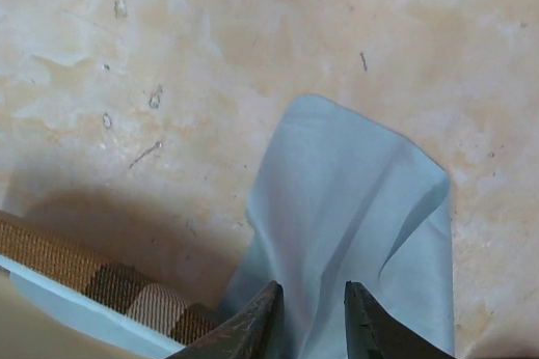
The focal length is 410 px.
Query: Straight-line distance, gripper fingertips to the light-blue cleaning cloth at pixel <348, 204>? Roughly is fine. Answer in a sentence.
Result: The separation between the fingertips and the light-blue cleaning cloth at pixel <348, 204> measures 0.05 metres.
